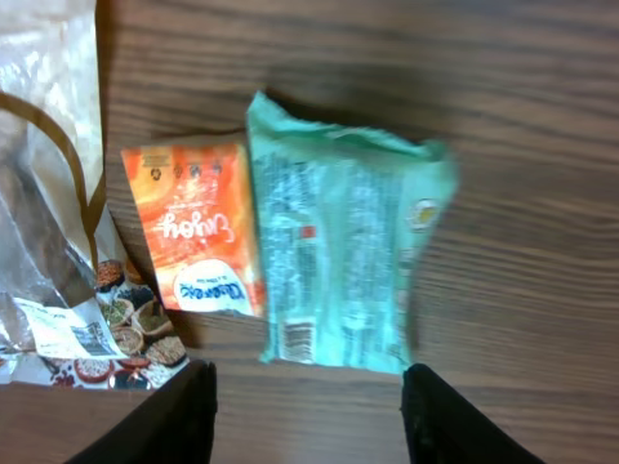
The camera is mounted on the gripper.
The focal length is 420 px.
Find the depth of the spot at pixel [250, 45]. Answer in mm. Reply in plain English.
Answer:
The z-distance from the camera to the spot at pixel [250, 45] is 161 millimeters.
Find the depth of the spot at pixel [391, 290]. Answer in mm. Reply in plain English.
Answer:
The z-distance from the camera to the spot at pixel [391, 290] is 165 millimeters.
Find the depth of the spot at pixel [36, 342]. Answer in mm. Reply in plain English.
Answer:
The z-distance from the camera to the spot at pixel [36, 342] is 207 millimeters.
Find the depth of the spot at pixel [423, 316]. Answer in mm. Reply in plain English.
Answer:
The z-distance from the camera to the spot at pixel [423, 316] is 200 millimeters.
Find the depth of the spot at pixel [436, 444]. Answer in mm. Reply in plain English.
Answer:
The z-distance from the camera to the spot at pixel [436, 444] is 72 millimeters.
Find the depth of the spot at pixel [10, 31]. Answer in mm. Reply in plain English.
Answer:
The z-distance from the camera to the spot at pixel [10, 31] is 152 millimeters.
